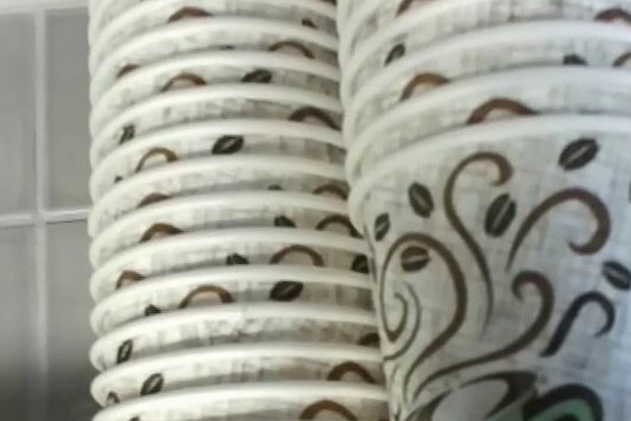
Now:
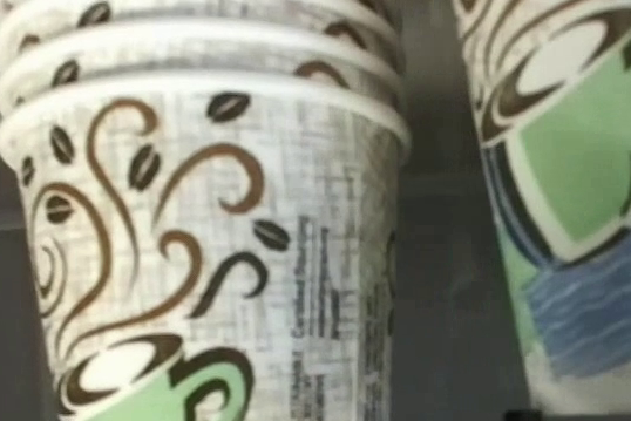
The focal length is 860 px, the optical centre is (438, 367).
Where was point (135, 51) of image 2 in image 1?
[179, 412]
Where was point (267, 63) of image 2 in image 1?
[279, 411]
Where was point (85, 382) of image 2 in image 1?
out of view
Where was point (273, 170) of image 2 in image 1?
out of view
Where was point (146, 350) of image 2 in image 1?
out of view
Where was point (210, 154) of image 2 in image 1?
out of view
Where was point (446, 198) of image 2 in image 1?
out of view
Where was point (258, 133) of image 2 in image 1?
out of view
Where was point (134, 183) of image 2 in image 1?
out of view
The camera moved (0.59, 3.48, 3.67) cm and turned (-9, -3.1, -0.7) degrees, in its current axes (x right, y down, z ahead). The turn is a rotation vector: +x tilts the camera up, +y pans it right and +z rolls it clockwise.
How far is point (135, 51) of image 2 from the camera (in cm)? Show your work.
In image 1: (179, 412)
Lens distortion: small
Without the rotation = (179, 412) rotated by (9, 3.1, 0.7) degrees = (228, 274)
Disparity in y = 274 - 51 = 223 px
Pixels from centre = 274 - 367 = -93 px
Depth = (focal length · move down - pixels from centre · move ahead) / disparity = (860 · 3.48 - (-93) · 3.67) / 223 = (2992.8 - (-341.31)) / 223 = 3334.11 / 223 = 15.0 cm
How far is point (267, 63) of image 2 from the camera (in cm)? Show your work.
In image 1: (279, 411)
Lens distortion: small
Without the rotation = (279, 411) rotated by (9, 3.1, 0.7) degrees = (326, 274)
Disparity in y = 274 - 63 = 211 px
Pixels from centre = 274 - 367 = -93 px
Depth = (focal length · move down - pixels from centre · move ahead) / disparity = (860 · 3.48 - (-93) · 3.67) / 211 = (2992.8 - (-341.31)) / 211 = 3334.11 / 211 = 15.8 cm
